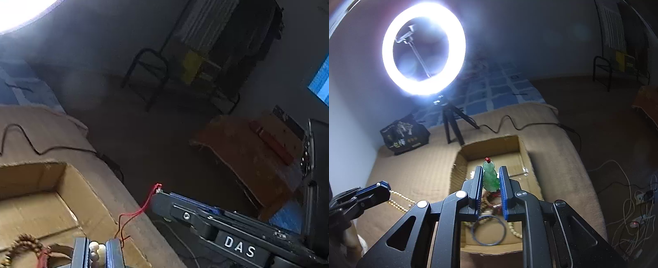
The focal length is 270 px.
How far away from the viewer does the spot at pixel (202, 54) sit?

222 cm

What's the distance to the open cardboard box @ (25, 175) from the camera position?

34 cm

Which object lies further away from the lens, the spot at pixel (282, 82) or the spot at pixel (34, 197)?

the spot at pixel (282, 82)

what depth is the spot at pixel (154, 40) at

224 cm

